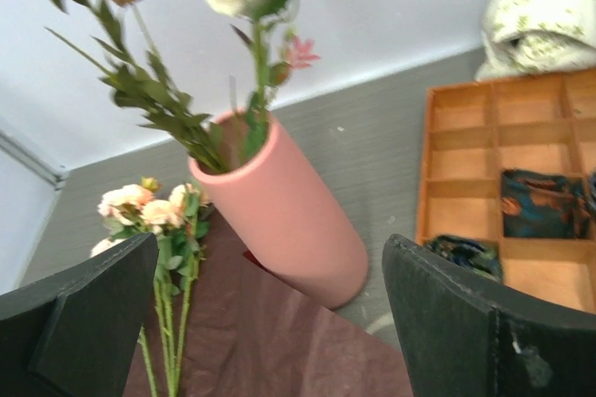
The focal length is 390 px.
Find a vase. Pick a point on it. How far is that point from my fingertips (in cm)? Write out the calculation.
Where the fingertips would meet: pixel (266, 242), depth: about 14.9 cm
Vase: pixel (277, 205), depth: about 34.9 cm
Forward = object depth - fingertip depth = 34.9 - 14.9 = 20.0 cm
Right of the fingertips: about 0.6 cm
Down from the fingertips: about -0.8 cm
Total distance = sqrt(forward^2 + right^2 + down^2) = sqrt(20.0^2 + 0.6^2 + (-0.8)^2) = 20.0 cm
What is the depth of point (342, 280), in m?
0.462
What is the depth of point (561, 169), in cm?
48.3
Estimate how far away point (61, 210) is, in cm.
91.6
